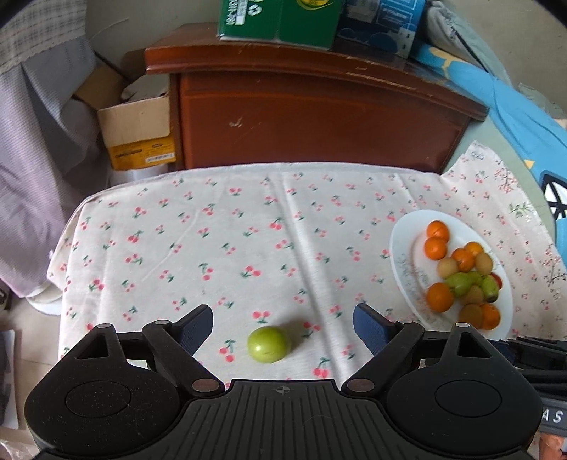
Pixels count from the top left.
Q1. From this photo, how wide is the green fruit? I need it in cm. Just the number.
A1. 3.4

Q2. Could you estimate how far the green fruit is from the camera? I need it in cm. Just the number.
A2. 18.1

